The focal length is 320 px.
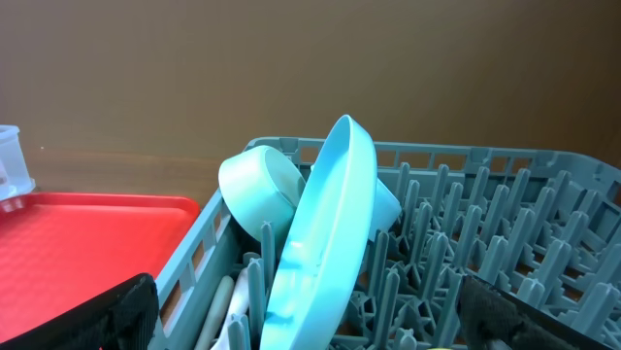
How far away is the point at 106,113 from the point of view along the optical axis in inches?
25.01

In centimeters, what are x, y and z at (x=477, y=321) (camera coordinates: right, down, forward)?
(4.6, 4.0, 8.4)

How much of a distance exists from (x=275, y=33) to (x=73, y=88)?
16.66 inches

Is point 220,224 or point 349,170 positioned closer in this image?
point 349,170

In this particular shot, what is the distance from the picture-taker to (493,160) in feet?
1.55

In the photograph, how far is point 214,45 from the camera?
564 millimetres

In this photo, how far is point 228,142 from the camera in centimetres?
63.8

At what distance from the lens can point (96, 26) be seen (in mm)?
569

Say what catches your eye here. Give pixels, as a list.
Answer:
- plate (325, 224)

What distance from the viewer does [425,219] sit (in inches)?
13.21

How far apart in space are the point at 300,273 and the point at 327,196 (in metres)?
0.08

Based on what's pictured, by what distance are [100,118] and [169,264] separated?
1.819 feet

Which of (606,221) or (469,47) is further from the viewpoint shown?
(469,47)

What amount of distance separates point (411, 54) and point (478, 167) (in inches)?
8.74

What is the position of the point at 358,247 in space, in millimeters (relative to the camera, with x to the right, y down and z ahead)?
(23, 33, 143)

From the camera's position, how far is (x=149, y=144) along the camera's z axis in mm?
655

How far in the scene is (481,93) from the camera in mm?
557
